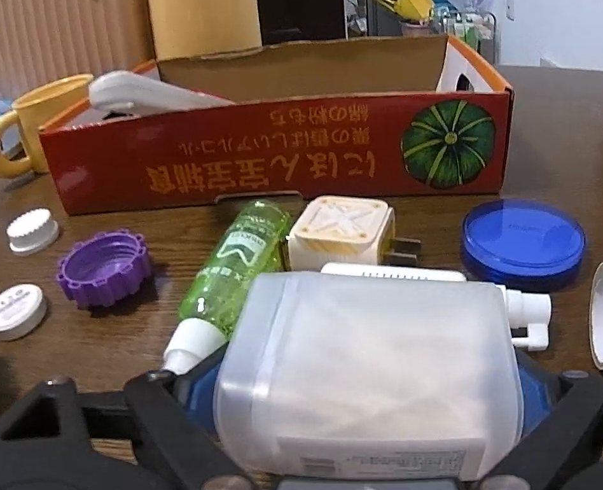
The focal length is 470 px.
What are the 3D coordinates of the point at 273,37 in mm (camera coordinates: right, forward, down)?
(-332, 4459, -2074)

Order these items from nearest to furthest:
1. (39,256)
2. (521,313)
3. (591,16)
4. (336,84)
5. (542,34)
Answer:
(521,313) → (39,256) → (336,84) → (591,16) → (542,34)

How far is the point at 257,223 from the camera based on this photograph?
234mm

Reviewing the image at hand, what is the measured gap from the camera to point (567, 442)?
0.062 meters

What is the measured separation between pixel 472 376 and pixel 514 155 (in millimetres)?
284

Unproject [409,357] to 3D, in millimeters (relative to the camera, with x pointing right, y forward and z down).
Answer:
(26, 114, 28)

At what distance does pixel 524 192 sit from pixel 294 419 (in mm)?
252

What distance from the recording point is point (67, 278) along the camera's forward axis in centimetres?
23.0

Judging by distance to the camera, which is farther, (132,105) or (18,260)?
(18,260)

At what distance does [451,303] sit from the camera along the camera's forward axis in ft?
0.418

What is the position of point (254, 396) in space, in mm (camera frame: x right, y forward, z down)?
(-12, 107, 35)

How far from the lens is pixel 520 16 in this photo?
152.4 cm

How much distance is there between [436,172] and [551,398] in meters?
0.212

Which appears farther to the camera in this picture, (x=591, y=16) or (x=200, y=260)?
(x=591, y=16)

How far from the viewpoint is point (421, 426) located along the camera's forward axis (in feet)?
0.329

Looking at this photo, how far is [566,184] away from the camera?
11.60 inches

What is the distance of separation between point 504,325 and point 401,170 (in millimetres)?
183

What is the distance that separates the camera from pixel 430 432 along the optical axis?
9.9 centimetres

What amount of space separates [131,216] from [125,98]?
0.374 feet

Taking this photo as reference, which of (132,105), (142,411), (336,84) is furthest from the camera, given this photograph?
(336,84)

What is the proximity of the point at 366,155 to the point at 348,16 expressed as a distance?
451.6 centimetres

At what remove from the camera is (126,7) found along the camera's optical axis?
1.652 feet

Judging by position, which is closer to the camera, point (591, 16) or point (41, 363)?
point (41, 363)
